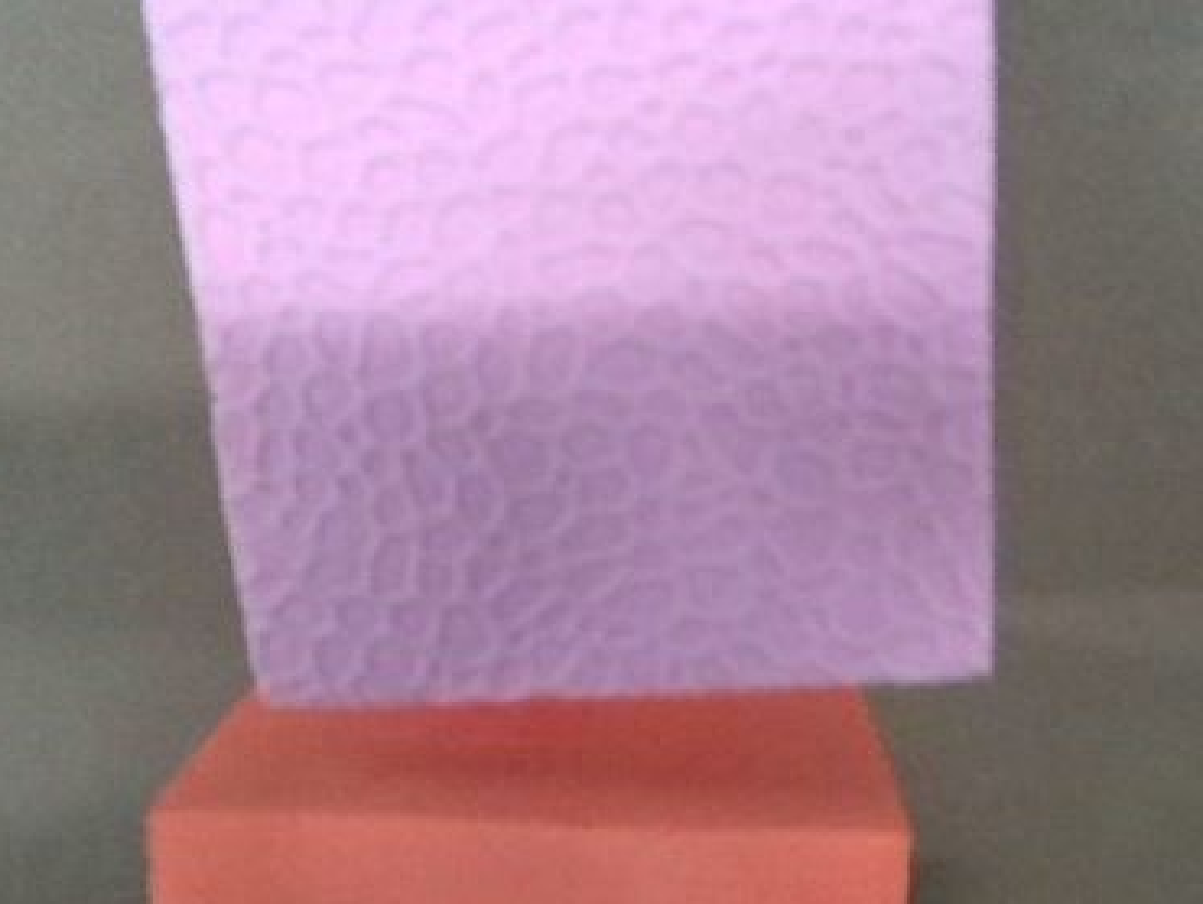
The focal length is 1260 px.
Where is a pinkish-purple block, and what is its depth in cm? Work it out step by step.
Position in the image: (586, 199)
Edge pixels: (204, 334), (990, 262)
Apparent span = √((990 − 204)² + (334 − 262)²) = 789 px
Actual span ≈ 5.8 cm
Distance from the camera = focal length × actual span / apparent span = 1260 × 5.8 / 789 = 9.3 cm
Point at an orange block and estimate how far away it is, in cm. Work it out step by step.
Position in the image: (674, 866)
Edge pixels: (151, 873), (905, 873)
Apparent span = 905 − 151 = 754 px
Actual span ≈ 6.3 cm
Distance from the camera = focal length × actual span / apparent span = 1260 × 6.3 / 754 = 10.5 cm
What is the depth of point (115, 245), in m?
0.156
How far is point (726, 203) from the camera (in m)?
0.090
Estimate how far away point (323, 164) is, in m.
0.091
